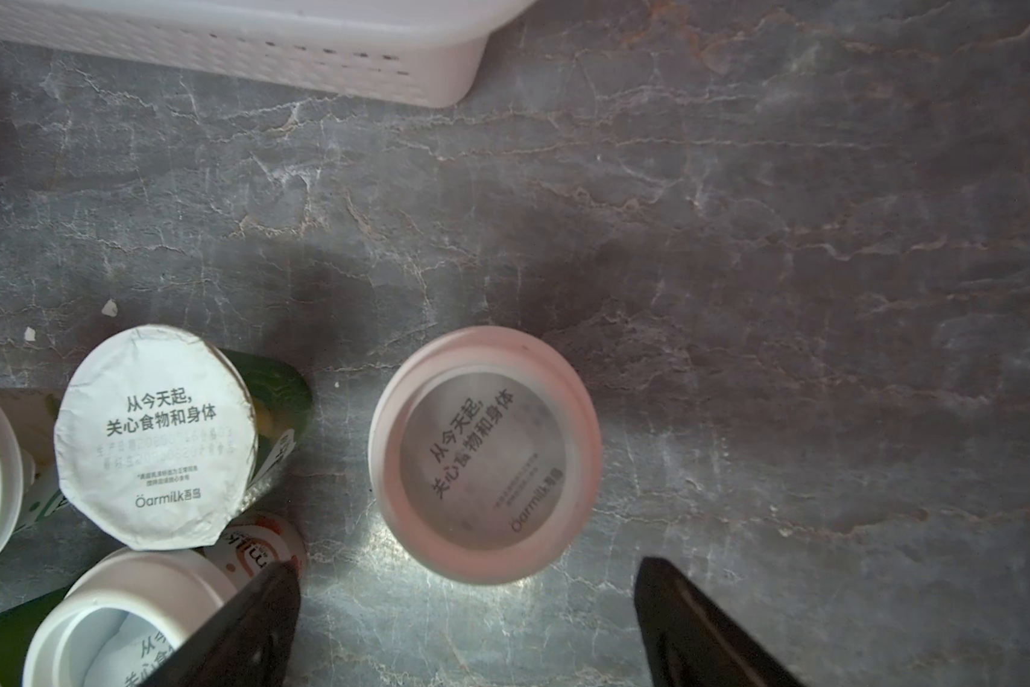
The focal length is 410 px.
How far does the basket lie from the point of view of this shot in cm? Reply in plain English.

Roughly 9.0 cm from the viewpoint.

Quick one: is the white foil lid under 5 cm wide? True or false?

false

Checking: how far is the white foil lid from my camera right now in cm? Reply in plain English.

About 14.1 cm.

